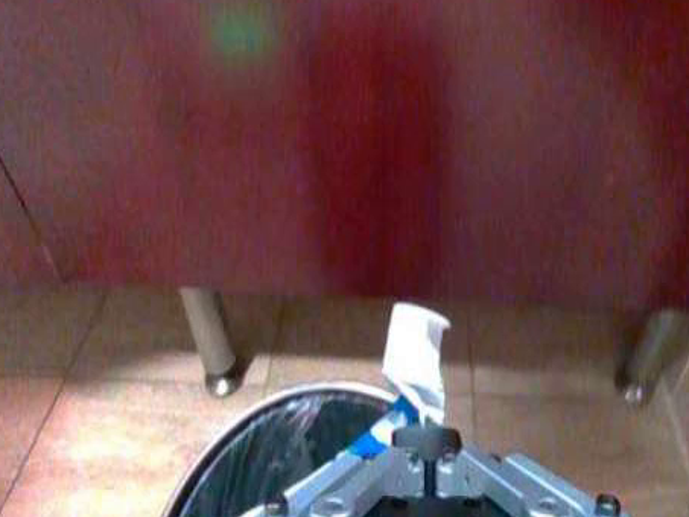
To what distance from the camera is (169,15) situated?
41.4 cm

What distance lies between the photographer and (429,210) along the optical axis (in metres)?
0.483

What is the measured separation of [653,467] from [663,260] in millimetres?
256

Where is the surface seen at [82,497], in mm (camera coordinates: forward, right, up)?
(675, -340, -235)

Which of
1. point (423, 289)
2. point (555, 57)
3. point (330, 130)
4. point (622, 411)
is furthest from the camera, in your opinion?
point (622, 411)

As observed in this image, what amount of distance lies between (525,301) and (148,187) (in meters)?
0.404

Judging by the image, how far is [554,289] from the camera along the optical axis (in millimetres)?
519

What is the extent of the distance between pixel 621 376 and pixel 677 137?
1.162 ft

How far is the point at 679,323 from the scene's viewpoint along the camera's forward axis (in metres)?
0.588

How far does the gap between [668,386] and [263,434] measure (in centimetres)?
57.7

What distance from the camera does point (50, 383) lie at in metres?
0.784

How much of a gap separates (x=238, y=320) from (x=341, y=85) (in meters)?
0.454

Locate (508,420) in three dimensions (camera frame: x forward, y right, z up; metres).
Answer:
(0.671, 0.232, -0.171)

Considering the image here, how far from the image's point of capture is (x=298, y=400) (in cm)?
39.9

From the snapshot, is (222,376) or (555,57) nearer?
(555,57)

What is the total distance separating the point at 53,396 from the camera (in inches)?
30.27

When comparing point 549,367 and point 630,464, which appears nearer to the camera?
point 630,464

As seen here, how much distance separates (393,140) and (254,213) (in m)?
0.155

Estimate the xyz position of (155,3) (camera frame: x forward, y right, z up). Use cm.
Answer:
(41.1, -14.7, 15.0)

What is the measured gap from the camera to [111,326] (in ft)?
2.742

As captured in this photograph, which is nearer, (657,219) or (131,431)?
(657,219)

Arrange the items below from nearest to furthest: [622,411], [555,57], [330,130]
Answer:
1. [555,57]
2. [330,130]
3. [622,411]

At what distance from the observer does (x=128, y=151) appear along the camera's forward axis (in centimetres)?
49.0
